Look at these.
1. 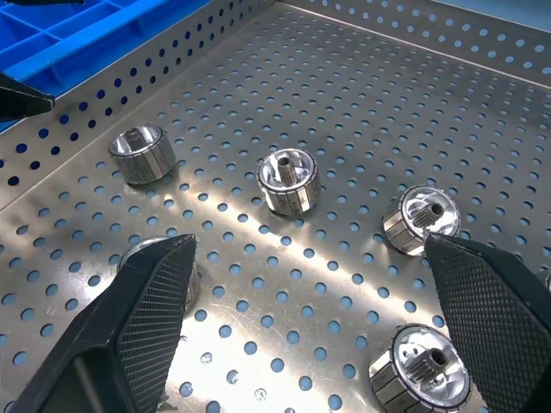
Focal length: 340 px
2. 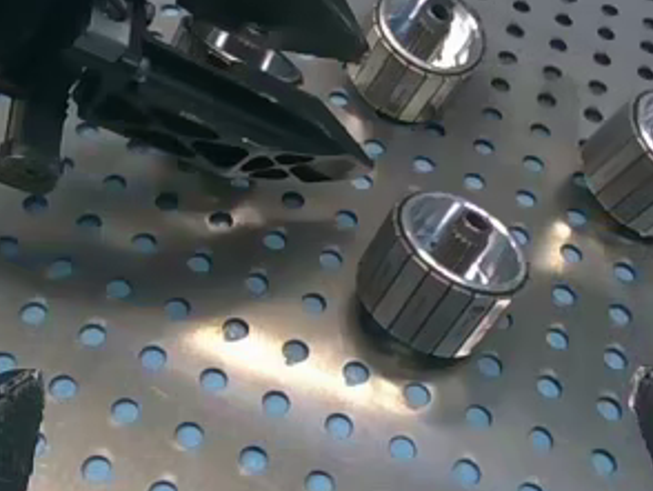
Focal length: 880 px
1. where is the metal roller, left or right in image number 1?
left
